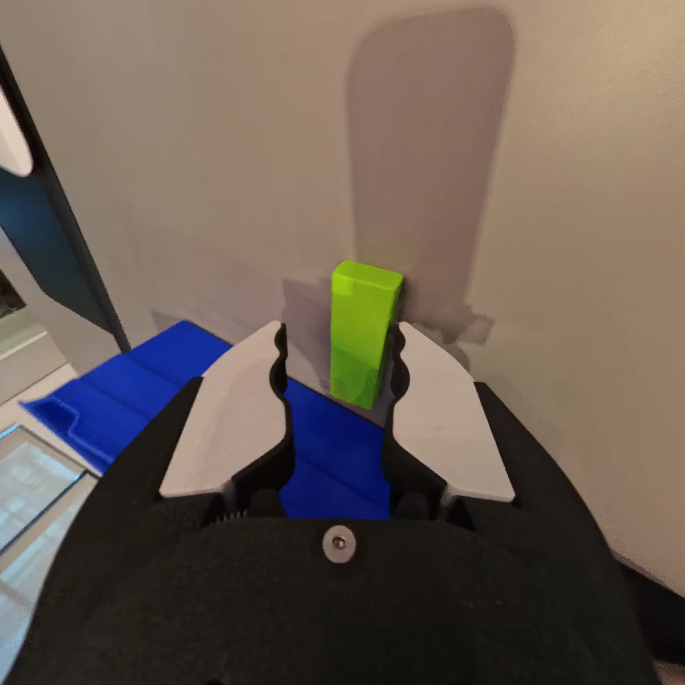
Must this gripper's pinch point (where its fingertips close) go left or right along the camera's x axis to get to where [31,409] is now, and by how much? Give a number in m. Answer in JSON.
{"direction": "left", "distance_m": 0.169}

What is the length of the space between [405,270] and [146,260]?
0.185 m

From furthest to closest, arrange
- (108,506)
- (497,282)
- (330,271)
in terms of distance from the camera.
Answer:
(330,271) > (497,282) > (108,506)

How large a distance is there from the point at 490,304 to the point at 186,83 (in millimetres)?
154

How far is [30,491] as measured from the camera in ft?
6.983

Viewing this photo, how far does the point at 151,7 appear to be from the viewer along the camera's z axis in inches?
4.11

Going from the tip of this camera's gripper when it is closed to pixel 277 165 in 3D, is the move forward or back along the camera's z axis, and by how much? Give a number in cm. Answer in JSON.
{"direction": "back", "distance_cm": 2.2}

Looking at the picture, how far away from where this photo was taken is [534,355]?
12.9cm

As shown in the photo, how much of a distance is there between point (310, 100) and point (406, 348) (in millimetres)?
96

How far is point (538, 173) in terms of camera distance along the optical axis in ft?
0.295

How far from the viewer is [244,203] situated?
0.141 metres

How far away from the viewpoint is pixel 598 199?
88 mm

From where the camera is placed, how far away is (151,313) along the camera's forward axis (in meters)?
0.247

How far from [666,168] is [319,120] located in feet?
0.349

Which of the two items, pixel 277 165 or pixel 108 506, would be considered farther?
pixel 277 165

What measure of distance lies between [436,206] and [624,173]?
0.171 ft

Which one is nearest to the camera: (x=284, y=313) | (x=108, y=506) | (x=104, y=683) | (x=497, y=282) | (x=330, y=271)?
(x=104, y=683)

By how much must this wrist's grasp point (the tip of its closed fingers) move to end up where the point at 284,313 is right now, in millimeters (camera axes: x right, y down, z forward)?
(-36, -10, 35)

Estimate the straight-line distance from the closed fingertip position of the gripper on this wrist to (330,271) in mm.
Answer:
28

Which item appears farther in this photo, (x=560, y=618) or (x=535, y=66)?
(x=535, y=66)

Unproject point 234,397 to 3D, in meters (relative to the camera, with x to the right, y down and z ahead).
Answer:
(-0.031, 0.016, 0.084)

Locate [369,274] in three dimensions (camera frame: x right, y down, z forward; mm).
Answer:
(12, -30, 127)

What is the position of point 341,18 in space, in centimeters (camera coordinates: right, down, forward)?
(0.0, -9.7, 8.6)

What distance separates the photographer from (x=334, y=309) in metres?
0.138

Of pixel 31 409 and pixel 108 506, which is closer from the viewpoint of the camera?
pixel 108 506

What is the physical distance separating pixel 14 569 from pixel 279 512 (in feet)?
10.368

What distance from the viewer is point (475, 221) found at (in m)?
0.105
